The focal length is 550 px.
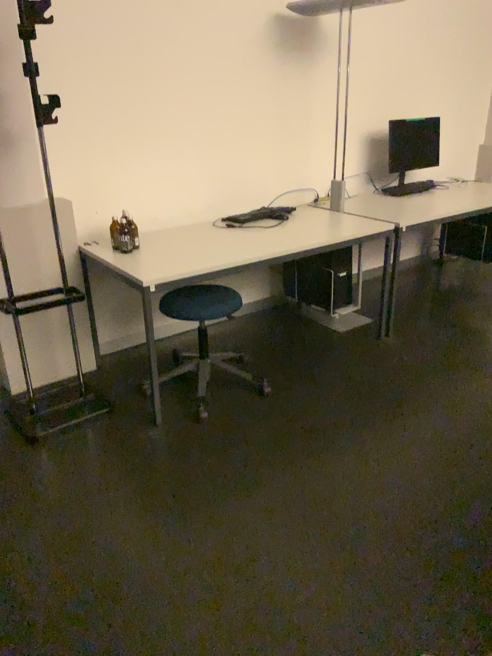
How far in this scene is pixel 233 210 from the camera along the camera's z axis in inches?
141

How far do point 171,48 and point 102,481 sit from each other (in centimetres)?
230

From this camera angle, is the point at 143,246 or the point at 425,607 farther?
the point at 143,246

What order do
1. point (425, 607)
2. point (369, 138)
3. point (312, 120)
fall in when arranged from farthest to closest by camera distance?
point (369, 138)
point (312, 120)
point (425, 607)

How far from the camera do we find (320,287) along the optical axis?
3635 mm

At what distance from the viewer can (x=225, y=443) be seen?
244 cm

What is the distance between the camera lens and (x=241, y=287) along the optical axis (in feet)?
12.6

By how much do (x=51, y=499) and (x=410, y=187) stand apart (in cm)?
329

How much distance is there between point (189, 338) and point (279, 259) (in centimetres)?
89

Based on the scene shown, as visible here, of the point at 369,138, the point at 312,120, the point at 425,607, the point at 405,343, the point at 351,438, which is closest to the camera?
the point at 425,607

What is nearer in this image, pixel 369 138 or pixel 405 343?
pixel 405 343

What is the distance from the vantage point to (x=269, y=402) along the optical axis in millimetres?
2760

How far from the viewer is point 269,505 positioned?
2064mm

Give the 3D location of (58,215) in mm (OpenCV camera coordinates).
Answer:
(-965, -548, 2830)

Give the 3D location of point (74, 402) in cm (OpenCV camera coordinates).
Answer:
(-86, 41, 276)

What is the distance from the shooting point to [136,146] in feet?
10.0

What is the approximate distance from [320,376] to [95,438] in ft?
4.02

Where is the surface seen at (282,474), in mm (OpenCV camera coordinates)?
(151, 627, 2230)

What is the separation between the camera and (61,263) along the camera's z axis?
9.39ft

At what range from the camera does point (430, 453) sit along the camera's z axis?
2.33 metres

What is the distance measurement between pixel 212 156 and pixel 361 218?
99 centimetres

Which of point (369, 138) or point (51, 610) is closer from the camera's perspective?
point (51, 610)

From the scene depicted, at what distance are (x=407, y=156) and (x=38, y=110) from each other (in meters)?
2.61
